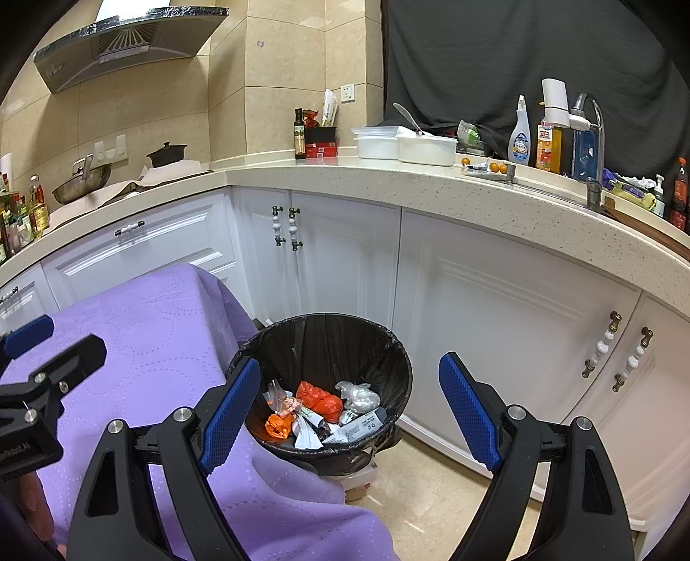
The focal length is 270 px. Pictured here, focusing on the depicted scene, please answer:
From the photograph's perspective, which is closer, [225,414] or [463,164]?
[225,414]

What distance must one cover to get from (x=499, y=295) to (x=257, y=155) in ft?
3.421

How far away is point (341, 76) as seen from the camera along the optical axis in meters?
0.968

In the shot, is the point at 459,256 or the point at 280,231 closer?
the point at 459,256

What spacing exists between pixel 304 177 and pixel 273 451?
1.755 feet

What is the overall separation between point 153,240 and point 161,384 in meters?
0.746

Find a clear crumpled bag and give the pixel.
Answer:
(358, 395)

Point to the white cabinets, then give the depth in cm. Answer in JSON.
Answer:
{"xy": [495, 310], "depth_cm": 38.9}

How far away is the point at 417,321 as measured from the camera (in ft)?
1.734

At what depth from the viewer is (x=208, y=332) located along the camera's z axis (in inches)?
12.84

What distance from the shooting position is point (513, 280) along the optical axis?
349 mm

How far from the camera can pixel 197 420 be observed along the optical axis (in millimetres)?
68

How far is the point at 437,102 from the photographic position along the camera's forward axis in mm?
800

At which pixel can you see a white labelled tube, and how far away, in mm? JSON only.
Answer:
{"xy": [360, 424], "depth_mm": 375}

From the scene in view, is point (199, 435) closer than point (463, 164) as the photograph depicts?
Yes

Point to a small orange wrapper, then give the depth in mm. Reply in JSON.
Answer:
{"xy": [279, 424], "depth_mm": 389}

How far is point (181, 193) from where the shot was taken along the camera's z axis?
74.9 centimetres

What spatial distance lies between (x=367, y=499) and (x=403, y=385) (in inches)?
21.42

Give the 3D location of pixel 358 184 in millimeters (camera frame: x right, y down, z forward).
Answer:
(16, -194, 460)

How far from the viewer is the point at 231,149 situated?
1.025 metres

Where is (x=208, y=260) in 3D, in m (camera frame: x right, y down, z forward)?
(-0.559, -0.119, 0.939)

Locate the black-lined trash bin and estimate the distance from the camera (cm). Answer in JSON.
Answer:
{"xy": [401, 366], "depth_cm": 38.0}

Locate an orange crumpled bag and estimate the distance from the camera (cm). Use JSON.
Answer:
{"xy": [320, 399], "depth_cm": 43.5}
